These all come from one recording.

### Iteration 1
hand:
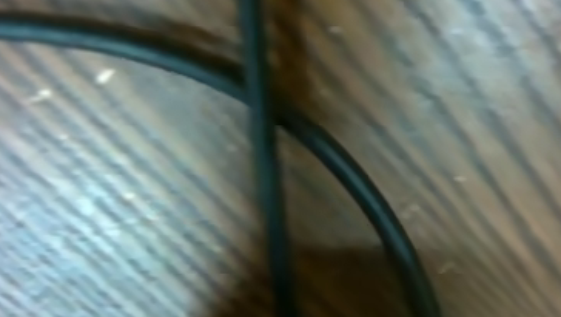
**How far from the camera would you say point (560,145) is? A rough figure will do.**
78 mm

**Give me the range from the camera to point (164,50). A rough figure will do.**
79 mm


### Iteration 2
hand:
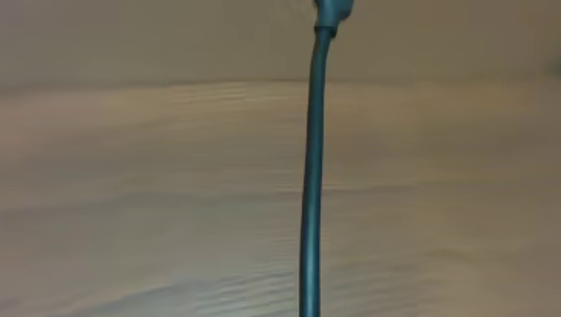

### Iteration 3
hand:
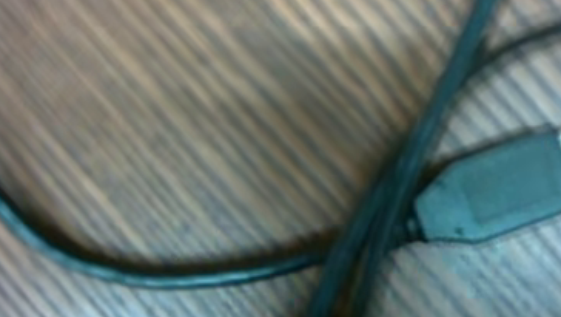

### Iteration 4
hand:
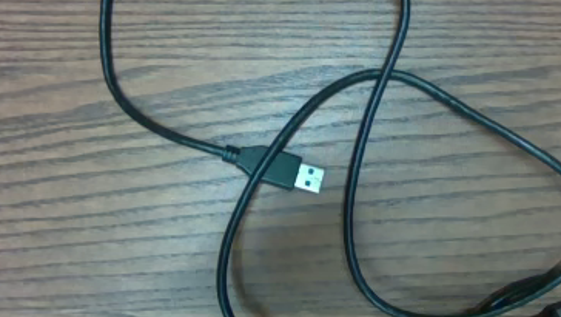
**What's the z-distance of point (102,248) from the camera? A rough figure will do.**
246 mm

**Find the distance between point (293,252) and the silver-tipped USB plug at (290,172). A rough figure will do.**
39 mm

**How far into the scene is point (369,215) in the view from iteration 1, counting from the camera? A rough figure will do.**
83 mm


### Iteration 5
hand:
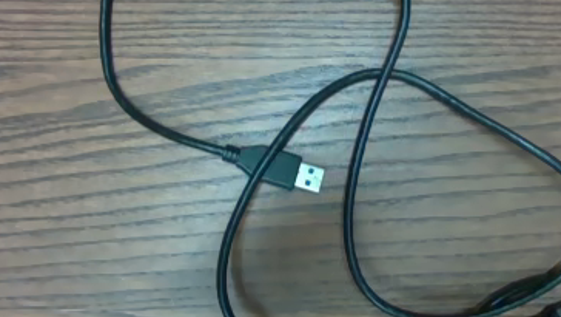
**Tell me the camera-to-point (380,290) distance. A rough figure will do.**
236 mm

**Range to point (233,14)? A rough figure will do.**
246 mm

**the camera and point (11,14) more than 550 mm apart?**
No

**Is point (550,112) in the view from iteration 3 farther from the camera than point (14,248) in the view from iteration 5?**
No


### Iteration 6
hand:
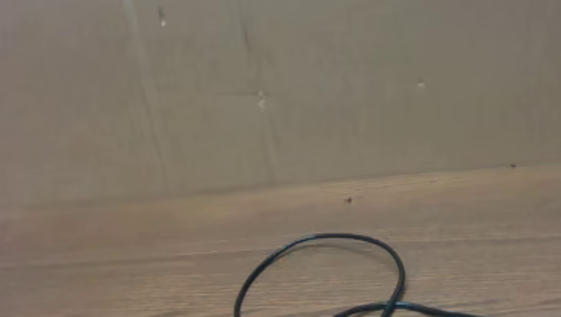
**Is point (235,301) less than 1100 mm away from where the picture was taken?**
Yes

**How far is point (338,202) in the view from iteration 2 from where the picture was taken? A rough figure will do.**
532 mm

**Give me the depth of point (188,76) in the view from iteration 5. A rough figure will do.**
247 mm

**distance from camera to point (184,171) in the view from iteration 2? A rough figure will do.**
538 mm

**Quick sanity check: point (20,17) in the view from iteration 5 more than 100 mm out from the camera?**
Yes

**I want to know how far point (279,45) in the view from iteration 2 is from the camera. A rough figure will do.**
593 mm

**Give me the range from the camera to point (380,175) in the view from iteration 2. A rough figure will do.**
559 mm

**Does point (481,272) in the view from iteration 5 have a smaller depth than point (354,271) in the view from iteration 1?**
No

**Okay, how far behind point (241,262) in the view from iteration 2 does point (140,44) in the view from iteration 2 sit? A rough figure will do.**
85 mm

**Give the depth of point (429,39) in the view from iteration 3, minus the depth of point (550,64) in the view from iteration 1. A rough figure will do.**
22 mm

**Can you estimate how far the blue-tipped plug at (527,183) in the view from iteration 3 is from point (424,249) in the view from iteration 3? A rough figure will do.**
23 mm

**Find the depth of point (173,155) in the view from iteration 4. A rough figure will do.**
246 mm

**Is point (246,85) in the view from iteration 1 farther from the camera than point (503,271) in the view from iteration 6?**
No

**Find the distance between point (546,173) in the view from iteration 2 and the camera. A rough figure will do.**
586 mm

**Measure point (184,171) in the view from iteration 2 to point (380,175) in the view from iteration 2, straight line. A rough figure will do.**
215 mm

